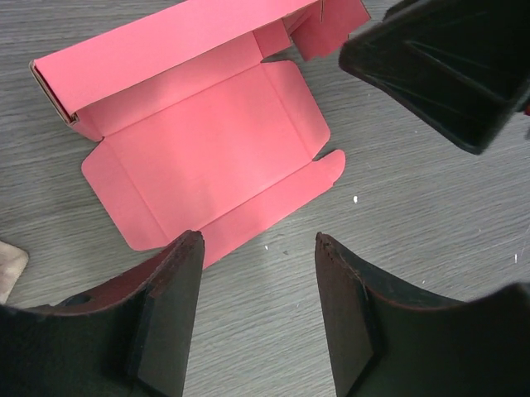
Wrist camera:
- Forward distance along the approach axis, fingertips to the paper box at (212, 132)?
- 9.4cm
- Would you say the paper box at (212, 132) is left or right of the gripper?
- left
